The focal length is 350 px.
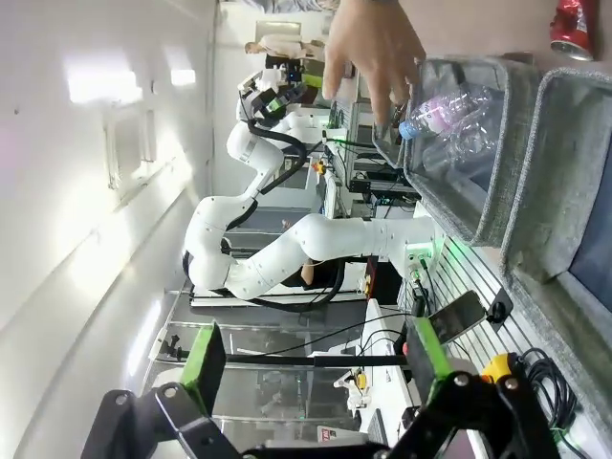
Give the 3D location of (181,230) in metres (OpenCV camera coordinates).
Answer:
(-1.540, -0.069, 4.044)

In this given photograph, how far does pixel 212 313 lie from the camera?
3.922 meters

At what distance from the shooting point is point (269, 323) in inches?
156.42

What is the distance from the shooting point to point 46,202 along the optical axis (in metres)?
1.683

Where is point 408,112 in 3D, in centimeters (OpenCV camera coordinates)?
(18.2, -22.1, 56.8)

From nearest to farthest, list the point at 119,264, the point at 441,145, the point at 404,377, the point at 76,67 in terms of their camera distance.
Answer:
the point at 441,145 → the point at 404,377 → the point at 76,67 → the point at 119,264

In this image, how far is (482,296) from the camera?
0.697 meters

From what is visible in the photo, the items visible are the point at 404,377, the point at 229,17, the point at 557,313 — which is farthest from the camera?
the point at 229,17

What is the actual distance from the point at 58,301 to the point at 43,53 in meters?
1.587

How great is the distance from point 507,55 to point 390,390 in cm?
95.5

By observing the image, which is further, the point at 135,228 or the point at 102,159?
the point at 135,228

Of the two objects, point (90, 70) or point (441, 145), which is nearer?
point (441, 145)

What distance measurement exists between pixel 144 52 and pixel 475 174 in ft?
10.976

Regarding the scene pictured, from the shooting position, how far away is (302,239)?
95.1 centimetres

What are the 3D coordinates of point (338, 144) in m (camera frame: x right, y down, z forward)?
(0.209, -0.590, 2.158)

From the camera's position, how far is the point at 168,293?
11.974 feet

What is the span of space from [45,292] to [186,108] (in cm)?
303.9

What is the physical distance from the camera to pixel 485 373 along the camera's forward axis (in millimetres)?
567

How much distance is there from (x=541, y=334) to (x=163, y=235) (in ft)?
12.233

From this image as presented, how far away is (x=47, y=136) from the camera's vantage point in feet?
5.354

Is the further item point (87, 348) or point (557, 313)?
point (87, 348)

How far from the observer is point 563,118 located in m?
0.252

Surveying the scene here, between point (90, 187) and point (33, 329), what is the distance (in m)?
1.104
